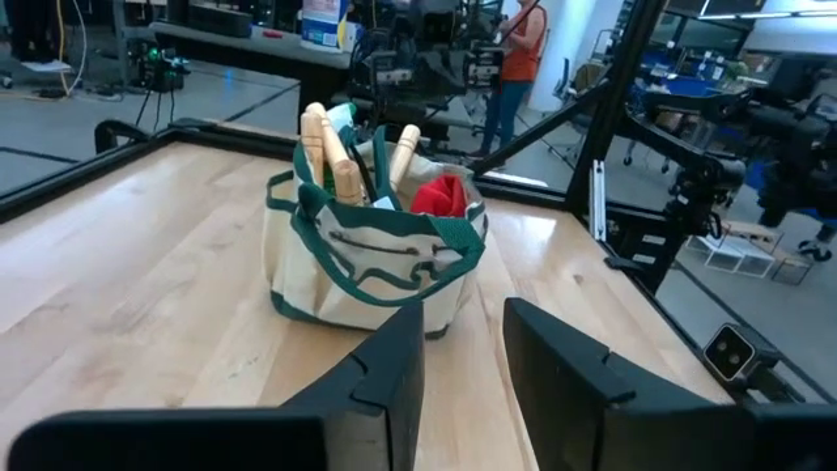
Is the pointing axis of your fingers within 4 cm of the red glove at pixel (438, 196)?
Yes.
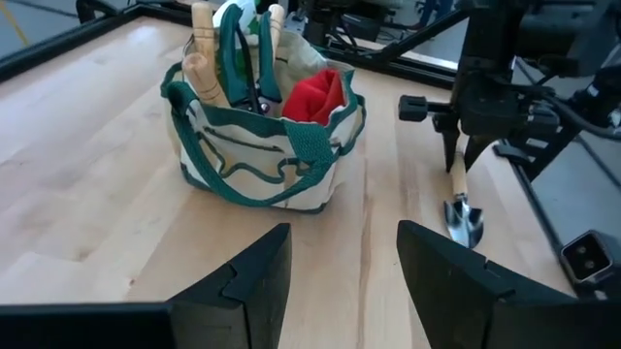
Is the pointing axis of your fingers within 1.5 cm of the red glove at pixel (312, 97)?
No.
